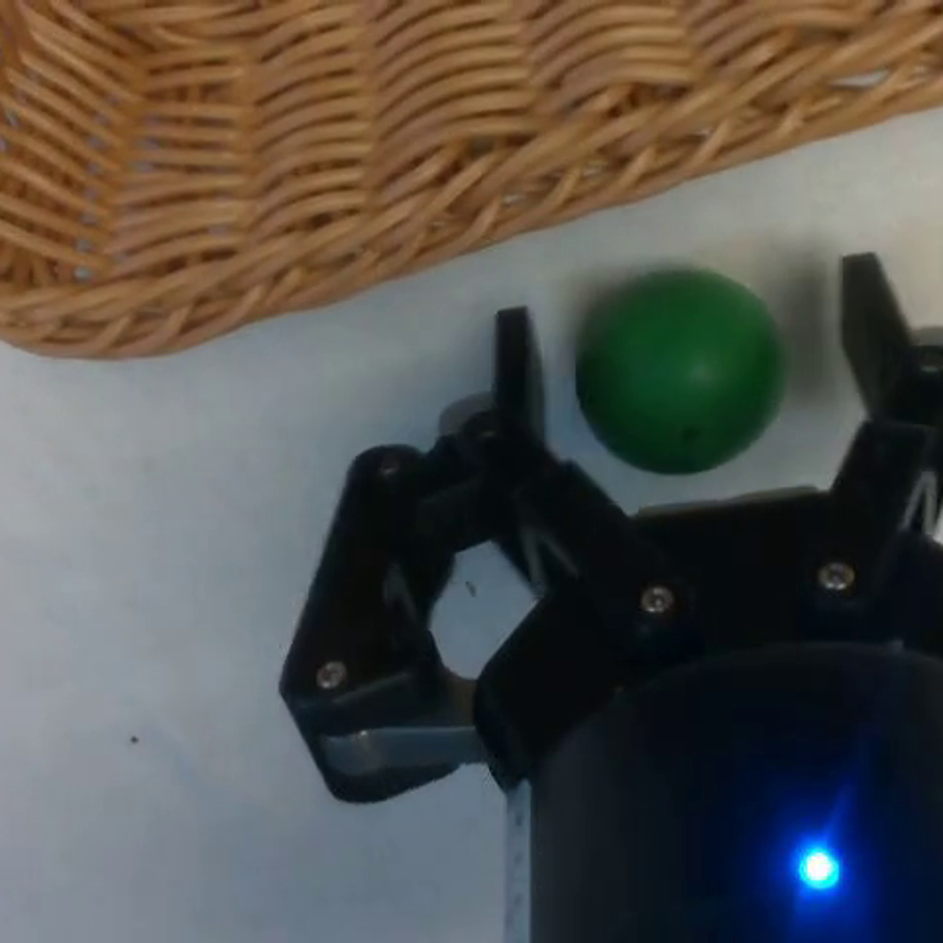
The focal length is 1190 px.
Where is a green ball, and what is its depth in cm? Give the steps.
Pixel: (682, 368)
Edge pixels: (578, 371), (784, 371)
Size in the image = 784 - 578 = 206 px
Actual size: about 4.2 cm
Distance from the camera = focal length * actual size / size in the image = 1190 * 4.2 / 206 = 24.3 cm
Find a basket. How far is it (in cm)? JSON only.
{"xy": [158, 175], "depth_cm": 21.4}
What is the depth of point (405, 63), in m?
0.205
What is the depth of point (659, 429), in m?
0.238
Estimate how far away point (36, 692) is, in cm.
33.4
